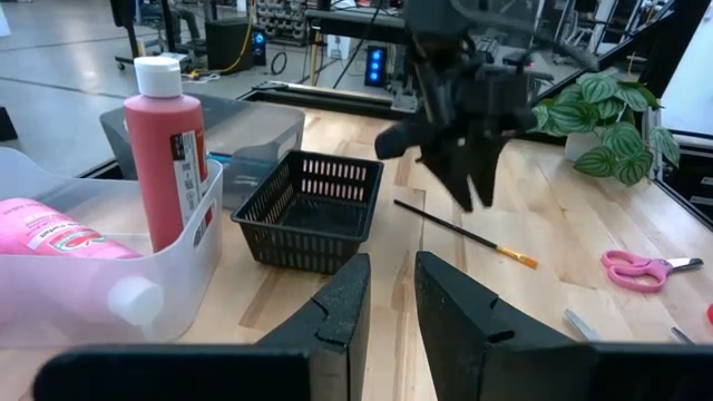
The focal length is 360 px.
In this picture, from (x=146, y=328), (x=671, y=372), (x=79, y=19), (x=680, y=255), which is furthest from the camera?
(x=79, y=19)

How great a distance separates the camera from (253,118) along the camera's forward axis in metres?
0.489

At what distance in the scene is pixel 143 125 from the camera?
24.1cm

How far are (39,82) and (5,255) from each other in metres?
4.629

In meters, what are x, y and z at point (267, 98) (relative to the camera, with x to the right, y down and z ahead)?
(-0.194, -0.223, 0.761)

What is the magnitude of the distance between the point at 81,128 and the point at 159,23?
2.400m

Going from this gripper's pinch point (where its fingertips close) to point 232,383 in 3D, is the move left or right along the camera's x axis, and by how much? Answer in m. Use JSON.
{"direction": "left", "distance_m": 0.023}

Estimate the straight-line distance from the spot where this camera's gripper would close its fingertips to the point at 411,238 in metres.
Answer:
0.279

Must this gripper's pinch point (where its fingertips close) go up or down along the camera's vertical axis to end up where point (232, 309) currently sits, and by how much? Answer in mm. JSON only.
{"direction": "down", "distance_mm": 63}

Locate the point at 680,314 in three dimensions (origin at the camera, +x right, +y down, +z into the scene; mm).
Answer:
(287, 99, 320)

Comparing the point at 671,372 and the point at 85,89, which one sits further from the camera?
the point at 85,89

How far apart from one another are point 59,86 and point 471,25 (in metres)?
4.542

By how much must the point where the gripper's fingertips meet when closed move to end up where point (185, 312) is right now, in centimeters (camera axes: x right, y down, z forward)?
(-13.2, 5.7, 14.2)

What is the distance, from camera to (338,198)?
42.2 cm

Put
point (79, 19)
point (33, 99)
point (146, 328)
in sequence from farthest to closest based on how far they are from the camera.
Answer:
1. point (79, 19)
2. point (33, 99)
3. point (146, 328)

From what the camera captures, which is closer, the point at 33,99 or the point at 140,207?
the point at 140,207

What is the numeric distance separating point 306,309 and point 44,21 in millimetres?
7166

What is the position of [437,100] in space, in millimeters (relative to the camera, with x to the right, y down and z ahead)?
(78, -104, 364)

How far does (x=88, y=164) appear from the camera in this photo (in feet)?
7.563

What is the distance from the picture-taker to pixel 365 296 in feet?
0.263

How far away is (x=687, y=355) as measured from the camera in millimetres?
35

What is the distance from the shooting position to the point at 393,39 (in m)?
1.127

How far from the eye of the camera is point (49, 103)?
10.191 feet

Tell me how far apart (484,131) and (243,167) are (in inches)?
9.86

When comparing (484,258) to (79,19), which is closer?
(484,258)

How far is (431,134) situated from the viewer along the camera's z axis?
0.340 m

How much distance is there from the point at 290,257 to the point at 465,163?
0.198 m
